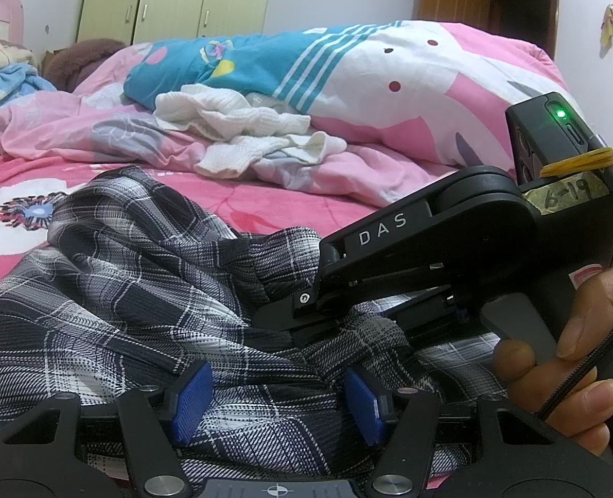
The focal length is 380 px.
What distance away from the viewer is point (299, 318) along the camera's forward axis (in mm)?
166

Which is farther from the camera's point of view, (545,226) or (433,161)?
(433,161)

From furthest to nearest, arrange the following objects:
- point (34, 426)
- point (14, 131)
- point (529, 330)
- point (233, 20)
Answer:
point (233, 20) → point (14, 131) → point (529, 330) → point (34, 426)

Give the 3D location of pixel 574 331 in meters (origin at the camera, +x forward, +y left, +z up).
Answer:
(0.117, -0.102, -0.028)

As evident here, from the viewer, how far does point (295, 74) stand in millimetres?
697

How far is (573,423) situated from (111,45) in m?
1.49

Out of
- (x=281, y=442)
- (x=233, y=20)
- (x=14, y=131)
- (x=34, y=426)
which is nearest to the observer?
(x=34, y=426)

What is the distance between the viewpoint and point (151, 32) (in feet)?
5.60

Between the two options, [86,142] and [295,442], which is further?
[86,142]

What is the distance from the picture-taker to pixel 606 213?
0.385 feet

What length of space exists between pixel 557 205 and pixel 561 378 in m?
0.07

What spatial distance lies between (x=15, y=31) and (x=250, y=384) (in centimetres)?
156.7

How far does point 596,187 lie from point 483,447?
4.38 inches

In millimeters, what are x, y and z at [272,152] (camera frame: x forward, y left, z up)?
(615, 54, 159)

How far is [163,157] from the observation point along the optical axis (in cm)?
60.6

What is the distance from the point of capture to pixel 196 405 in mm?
105

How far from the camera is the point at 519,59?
0.67m

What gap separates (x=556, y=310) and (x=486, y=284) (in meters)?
0.03

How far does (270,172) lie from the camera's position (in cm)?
59.5

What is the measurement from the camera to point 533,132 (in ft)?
0.49

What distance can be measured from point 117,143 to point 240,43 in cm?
42.2

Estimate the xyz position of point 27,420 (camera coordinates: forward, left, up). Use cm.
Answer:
(6.6, 6.5, -3.9)

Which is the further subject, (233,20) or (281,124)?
(233,20)
